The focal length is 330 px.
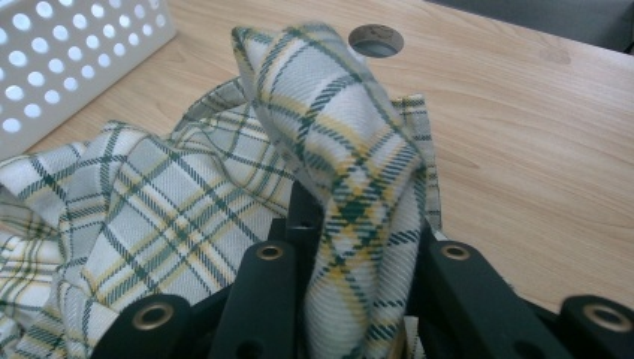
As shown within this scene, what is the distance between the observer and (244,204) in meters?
0.10

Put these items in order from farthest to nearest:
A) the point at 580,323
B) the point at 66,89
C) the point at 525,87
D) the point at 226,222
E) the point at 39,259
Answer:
the point at 525,87 → the point at 66,89 → the point at 39,259 → the point at 226,222 → the point at 580,323

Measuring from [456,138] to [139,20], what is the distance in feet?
0.84

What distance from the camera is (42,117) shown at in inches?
8.72

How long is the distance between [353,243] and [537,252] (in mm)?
170

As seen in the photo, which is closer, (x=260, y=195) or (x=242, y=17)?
(x=260, y=195)

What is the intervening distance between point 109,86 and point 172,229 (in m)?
0.23

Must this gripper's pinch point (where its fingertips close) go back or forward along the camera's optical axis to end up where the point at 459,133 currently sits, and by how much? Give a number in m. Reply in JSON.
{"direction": "forward", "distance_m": 0.119}

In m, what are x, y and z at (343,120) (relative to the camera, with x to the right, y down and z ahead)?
(0.006, -0.013, 0.070)

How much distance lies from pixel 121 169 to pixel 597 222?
248 millimetres

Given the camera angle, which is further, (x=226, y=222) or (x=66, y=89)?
(x=66, y=89)

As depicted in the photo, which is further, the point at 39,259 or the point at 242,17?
the point at 242,17

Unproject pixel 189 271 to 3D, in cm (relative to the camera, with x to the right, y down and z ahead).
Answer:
(-3.2, 2.3, 8.2)

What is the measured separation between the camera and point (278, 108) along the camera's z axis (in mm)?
77

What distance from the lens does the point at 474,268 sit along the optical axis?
0.07 metres

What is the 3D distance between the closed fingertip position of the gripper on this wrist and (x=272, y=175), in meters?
0.03

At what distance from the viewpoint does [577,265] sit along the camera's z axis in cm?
17.9

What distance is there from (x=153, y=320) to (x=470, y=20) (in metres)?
0.35

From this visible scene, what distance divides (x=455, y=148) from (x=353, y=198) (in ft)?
0.60

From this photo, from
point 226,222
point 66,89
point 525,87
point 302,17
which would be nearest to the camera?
point 226,222

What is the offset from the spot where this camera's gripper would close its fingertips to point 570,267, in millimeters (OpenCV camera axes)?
(133, 40, 67)

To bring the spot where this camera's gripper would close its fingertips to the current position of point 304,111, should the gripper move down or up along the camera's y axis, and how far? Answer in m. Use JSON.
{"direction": "up", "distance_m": 0.024}

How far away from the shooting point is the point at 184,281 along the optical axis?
80mm

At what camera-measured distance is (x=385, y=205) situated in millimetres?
66

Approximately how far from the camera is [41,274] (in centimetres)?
17.0

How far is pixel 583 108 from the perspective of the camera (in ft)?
0.80

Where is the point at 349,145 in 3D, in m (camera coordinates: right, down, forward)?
(0.007, -0.007, 0.068)
